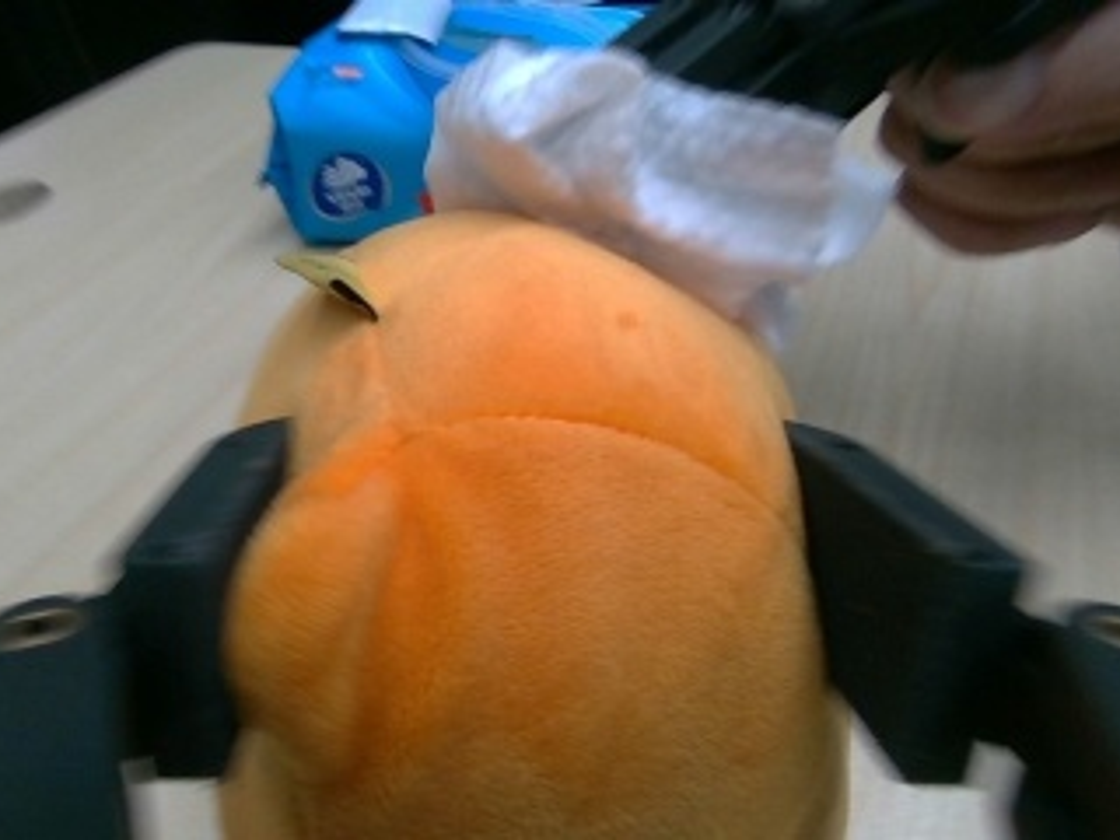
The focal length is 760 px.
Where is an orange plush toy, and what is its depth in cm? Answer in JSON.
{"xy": [526, 526], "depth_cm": 7.2}
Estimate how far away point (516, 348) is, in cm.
7.8
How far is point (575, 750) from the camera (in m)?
0.07
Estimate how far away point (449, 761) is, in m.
0.07
